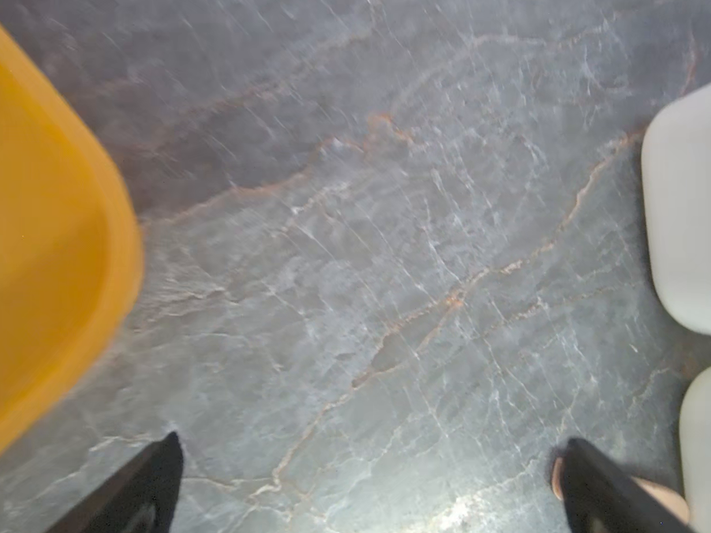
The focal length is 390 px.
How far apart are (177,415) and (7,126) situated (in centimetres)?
13.7

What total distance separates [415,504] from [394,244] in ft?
0.417

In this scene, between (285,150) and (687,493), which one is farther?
(687,493)

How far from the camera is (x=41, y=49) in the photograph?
0.548 feet

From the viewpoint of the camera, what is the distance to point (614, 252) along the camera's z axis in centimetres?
25.1

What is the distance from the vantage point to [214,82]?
187 mm

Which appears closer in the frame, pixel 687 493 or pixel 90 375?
pixel 90 375

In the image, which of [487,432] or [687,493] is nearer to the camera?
[487,432]

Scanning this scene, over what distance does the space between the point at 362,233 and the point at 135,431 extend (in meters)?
0.134

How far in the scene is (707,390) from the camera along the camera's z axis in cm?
24.5

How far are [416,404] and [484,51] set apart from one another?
0.643 ft

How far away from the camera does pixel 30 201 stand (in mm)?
165

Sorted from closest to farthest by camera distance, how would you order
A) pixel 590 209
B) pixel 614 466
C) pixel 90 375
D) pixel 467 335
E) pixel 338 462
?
pixel 614 466 < pixel 90 375 < pixel 338 462 < pixel 467 335 < pixel 590 209

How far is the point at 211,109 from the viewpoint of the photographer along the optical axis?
186mm

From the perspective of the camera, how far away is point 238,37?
19.0cm

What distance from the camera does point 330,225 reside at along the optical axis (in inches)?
7.90

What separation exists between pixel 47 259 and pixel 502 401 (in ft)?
0.769

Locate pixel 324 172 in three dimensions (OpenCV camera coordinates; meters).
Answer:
(-0.016, -0.046, 0.200)

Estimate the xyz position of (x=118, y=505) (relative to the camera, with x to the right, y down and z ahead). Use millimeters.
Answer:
(-45, 42, 76)

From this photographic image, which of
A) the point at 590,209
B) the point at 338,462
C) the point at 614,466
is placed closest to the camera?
the point at 614,466

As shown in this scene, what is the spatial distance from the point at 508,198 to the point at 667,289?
117mm

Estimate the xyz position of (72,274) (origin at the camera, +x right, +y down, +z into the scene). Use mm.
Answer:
(-122, 3, 169)

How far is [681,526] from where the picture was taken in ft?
0.227
